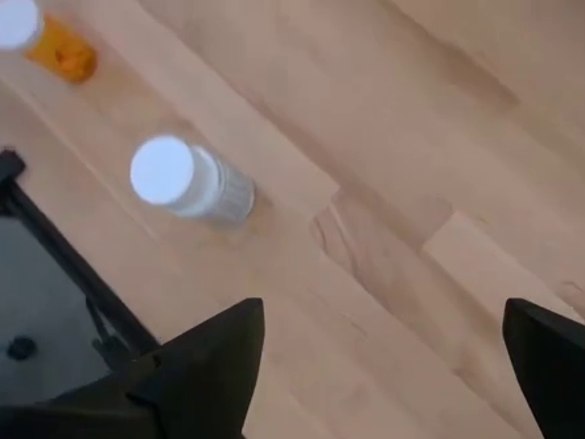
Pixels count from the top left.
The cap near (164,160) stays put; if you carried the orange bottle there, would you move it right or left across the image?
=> Right
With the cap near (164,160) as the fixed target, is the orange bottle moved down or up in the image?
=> Down
